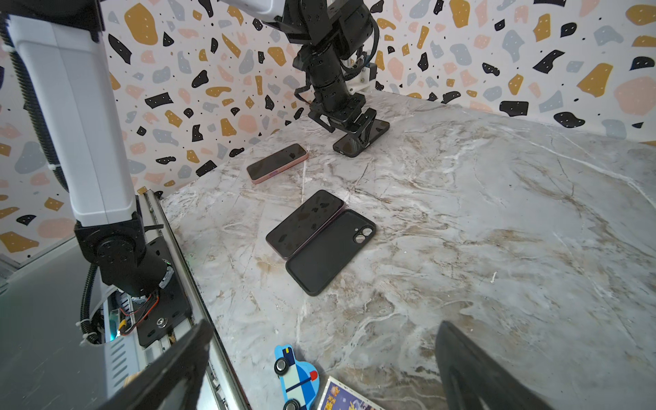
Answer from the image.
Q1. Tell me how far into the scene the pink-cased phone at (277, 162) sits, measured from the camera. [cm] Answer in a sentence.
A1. Measured from the camera, the pink-cased phone at (277, 162) is 55.8 centimeters away.

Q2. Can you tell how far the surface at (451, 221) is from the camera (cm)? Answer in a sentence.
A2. Seen from the camera, the surface at (451, 221) lies at a depth of 36.8 centimeters.

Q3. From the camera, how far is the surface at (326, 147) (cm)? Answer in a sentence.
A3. Relative to the camera, the surface at (326, 147) sits at a depth of 58.6 centimeters.

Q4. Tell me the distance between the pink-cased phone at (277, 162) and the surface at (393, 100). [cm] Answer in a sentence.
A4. Taking depth into account, the pink-cased phone at (277, 162) and the surface at (393, 100) are 40.2 centimeters apart.

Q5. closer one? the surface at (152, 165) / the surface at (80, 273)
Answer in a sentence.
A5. Of the surface at (152, 165) and the surface at (80, 273), the camera is closer to the surface at (80, 273).

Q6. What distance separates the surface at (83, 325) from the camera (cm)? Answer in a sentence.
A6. The camera is separated from the surface at (83, 325) by 34.9 centimeters.

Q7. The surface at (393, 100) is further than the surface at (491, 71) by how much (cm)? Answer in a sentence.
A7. From the viewpoint, the surface at (393, 100) is farther than the surface at (491, 71) by approximately 15.2 centimeters.

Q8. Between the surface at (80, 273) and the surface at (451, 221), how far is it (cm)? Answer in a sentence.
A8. Between the surface at (451, 221) and the surface at (80, 273), the distance is 68.2 centimeters.

